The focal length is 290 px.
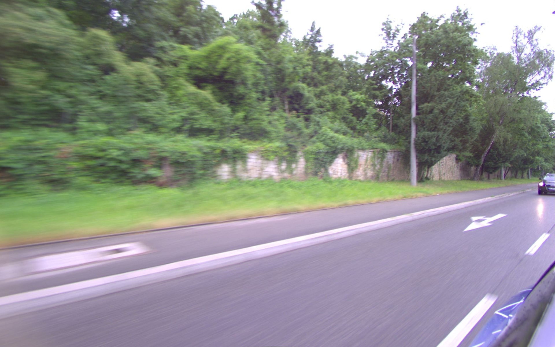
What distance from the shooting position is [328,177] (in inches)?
704

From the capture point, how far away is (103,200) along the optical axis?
856cm

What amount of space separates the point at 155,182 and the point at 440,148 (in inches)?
836

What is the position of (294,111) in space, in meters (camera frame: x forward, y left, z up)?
(18.25, -1.30, 3.61)

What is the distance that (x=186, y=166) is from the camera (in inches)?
438

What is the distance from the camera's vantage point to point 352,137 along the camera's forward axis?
22088 millimetres

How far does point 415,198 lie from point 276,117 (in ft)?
31.3

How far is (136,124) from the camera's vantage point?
1231 cm

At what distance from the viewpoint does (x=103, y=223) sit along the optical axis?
6.07m

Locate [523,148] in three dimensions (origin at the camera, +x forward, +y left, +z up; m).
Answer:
(36.28, -31.50, 2.61)

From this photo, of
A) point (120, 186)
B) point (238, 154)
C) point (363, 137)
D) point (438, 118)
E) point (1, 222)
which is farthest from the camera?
point (363, 137)

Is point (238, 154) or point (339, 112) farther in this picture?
point (339, 112)

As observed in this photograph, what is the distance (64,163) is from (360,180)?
17.2 meters

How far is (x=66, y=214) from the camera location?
22.7 ft

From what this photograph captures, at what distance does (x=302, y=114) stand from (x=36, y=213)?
55.5 feet

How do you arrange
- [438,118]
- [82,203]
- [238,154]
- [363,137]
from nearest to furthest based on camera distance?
[82,203] → [238,154] → [438,118] → [363,137]

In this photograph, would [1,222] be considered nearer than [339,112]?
Yes

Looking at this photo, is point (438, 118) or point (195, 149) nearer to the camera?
point (195, 149)

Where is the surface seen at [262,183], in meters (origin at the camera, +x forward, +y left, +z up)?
(14.32, 0.59, -0.65)

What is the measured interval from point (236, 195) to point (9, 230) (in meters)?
6.57

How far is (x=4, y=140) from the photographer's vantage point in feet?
27.4

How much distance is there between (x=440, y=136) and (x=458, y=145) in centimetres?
427

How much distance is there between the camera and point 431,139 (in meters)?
20.8
